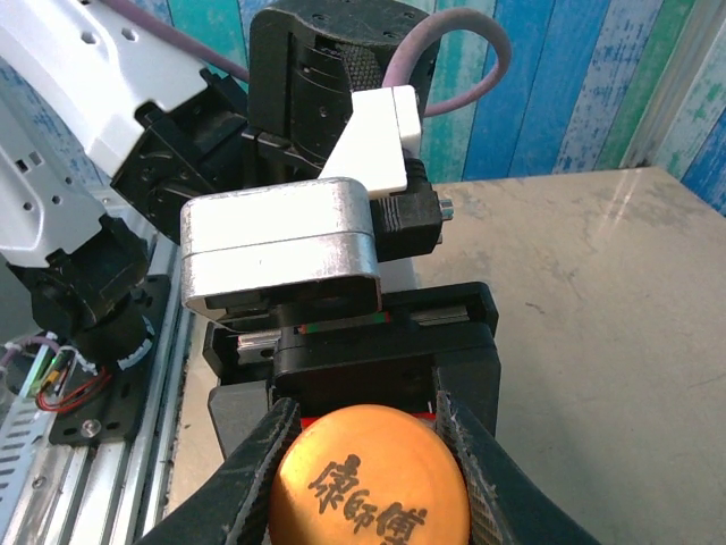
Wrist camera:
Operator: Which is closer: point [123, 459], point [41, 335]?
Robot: point [123, 459]
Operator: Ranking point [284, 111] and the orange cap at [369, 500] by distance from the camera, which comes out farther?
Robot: point [284, 111]
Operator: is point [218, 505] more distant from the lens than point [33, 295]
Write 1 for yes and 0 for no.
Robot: 0
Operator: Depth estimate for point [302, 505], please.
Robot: 2.6 in
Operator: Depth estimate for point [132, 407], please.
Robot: 15.5 in
